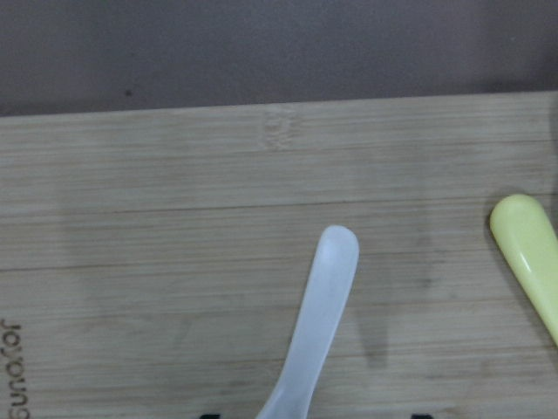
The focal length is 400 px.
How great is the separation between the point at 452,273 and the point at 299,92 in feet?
0.333

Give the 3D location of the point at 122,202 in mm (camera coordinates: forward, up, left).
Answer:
(165, 3, 65)

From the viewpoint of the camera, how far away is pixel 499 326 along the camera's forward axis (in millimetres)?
173

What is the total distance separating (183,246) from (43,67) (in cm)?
10.0

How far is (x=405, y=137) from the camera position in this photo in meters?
0.164

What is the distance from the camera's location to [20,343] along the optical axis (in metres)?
0.172

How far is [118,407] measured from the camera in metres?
0.175

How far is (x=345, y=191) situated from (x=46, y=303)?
0.134 meters

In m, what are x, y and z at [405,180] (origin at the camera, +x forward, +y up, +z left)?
(0.166, 0.011, -0.052)

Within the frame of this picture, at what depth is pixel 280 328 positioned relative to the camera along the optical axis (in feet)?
0.564

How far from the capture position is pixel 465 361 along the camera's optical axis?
0.573 feet

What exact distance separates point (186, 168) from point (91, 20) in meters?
0.078

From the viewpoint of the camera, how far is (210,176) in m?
0.165

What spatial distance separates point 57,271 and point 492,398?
195 millimetres

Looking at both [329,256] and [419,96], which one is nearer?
[329,256]

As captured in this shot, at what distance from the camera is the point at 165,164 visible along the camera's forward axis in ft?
0.538

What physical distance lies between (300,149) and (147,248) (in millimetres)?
75

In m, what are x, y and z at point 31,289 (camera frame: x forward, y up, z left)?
(0.169, -0.034, 0.104)

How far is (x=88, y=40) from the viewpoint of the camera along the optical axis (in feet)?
0.571
